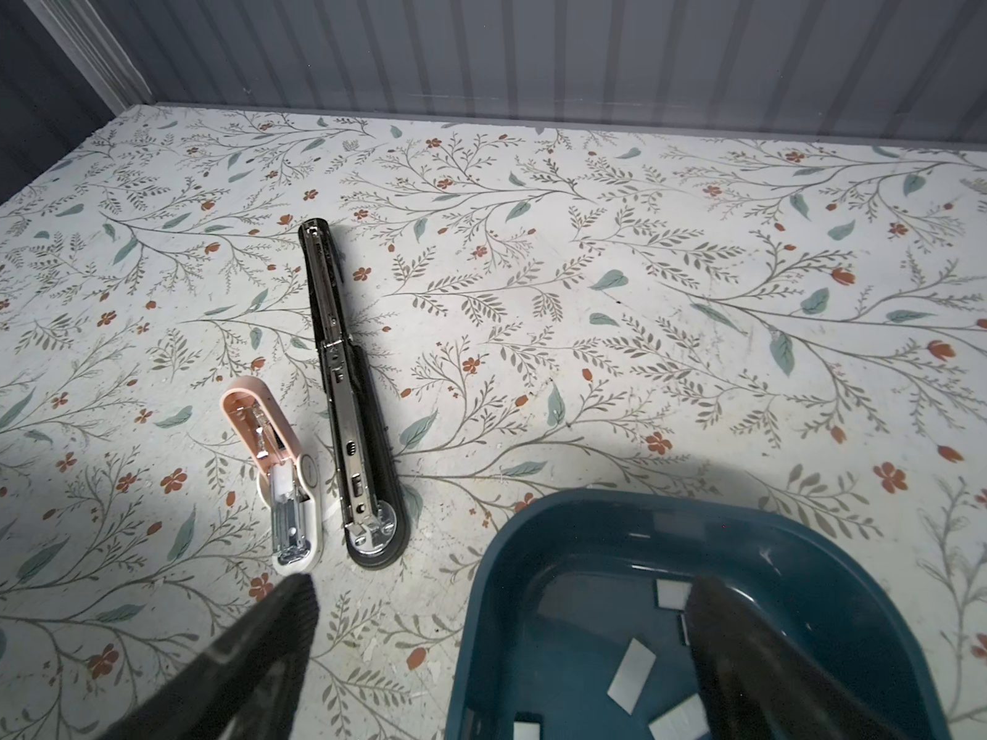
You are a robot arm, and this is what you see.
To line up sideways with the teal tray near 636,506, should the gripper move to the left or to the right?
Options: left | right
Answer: right
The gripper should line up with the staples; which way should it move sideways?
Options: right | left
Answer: right
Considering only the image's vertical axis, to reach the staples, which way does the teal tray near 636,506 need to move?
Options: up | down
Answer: down
